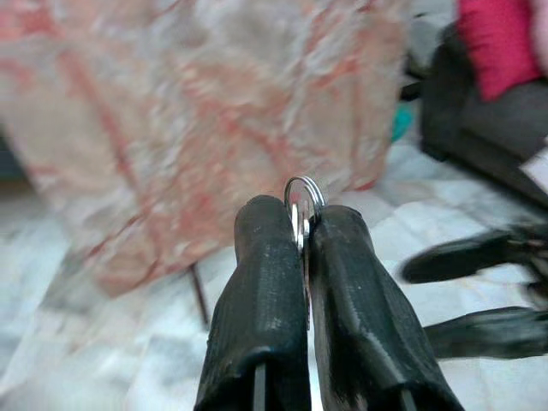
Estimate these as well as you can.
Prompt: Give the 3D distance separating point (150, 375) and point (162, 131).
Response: around 613 millimeters

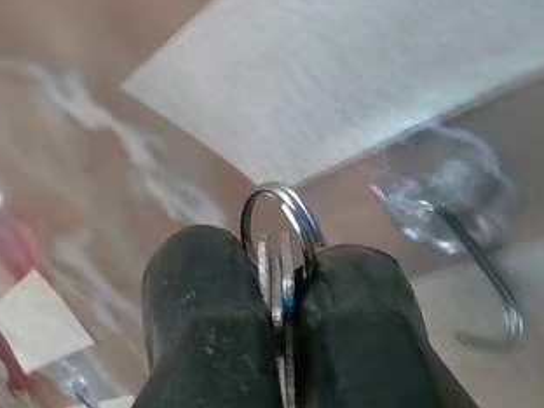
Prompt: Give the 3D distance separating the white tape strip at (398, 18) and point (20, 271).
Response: around 193 millimeters

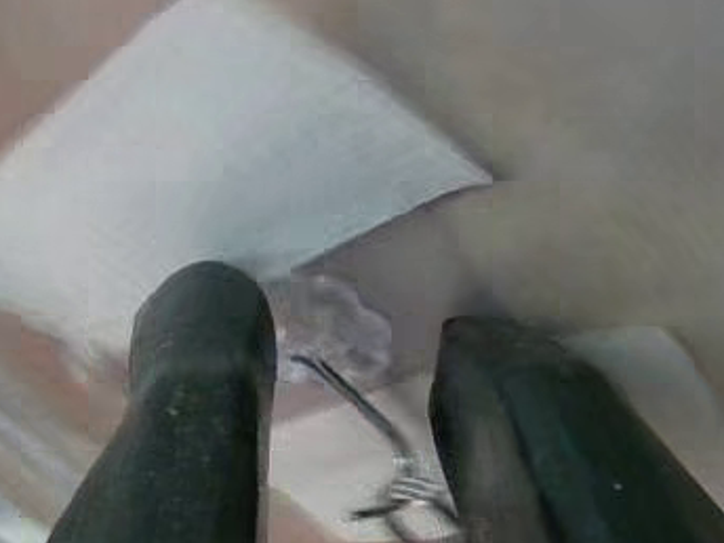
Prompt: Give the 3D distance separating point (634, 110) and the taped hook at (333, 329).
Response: around 52 millimeters

